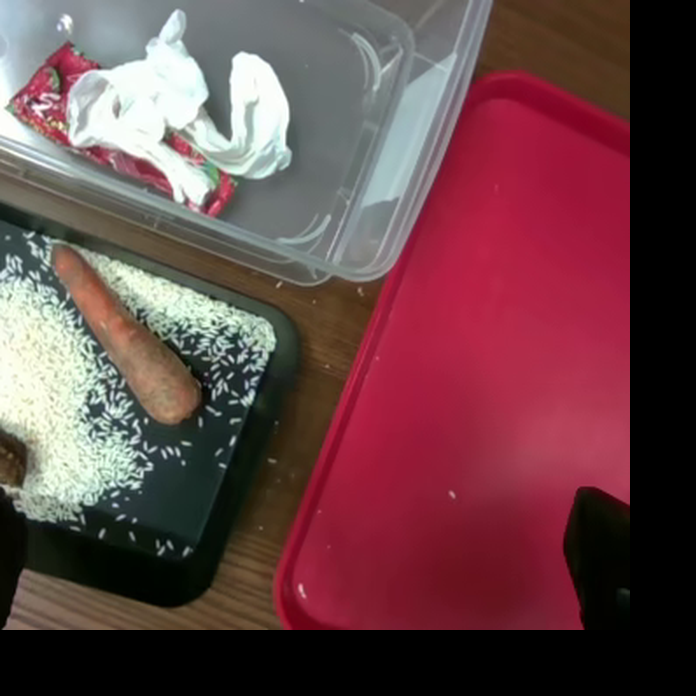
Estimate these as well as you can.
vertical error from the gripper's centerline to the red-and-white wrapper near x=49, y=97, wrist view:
1.7 in up
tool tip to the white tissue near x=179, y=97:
11.1 in
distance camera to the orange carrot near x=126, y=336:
12.9 in
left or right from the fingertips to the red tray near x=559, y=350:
right
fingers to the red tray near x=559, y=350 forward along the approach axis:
11.0 in
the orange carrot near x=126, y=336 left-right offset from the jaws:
3.8 in left
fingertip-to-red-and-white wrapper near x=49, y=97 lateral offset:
5.5 in left
